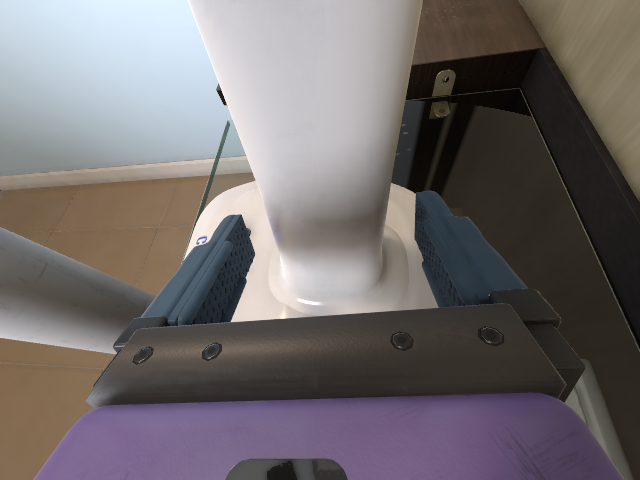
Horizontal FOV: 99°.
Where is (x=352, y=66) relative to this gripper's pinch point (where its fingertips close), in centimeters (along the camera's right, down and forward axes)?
(0.2, -2.9, -9.5)

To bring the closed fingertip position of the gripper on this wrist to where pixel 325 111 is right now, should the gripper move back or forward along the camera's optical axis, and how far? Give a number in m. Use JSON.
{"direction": "back", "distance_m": 0.086}

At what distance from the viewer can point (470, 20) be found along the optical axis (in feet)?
1.204

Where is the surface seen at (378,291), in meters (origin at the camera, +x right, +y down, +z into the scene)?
(0.042, 0.037, 0.199)

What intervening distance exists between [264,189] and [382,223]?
2.32 inches

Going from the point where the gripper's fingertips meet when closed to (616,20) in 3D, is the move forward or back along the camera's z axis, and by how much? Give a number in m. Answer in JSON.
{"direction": "forward", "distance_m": 0.076}

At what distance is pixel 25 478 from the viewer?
87.2cm

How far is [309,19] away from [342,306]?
174 mm

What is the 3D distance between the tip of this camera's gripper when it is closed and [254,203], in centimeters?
13.7

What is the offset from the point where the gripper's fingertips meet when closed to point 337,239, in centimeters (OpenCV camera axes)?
(0.3, 0.8, -2.7)

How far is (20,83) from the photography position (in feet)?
3.352

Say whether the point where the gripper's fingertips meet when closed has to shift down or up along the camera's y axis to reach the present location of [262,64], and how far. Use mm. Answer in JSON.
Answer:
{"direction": "up", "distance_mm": 29}

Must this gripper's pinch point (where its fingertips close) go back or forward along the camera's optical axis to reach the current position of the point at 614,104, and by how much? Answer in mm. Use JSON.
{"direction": "forward", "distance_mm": 80}

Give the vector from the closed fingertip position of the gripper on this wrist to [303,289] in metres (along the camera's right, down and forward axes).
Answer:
(-0.016, 0.043, 0.040)

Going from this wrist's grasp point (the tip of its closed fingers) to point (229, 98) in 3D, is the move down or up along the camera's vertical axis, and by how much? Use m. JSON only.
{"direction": "up", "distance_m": 0.029}

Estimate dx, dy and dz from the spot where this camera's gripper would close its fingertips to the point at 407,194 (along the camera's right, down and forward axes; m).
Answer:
(0.076, -0.034, 0.100)

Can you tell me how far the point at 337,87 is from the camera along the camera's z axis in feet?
0.203

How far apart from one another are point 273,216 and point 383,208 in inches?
1.90

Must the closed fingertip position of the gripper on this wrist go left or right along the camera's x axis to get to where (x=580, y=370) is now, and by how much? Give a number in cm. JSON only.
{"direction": "right", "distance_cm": 5.1}

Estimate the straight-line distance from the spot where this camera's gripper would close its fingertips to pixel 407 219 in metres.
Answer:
0.109
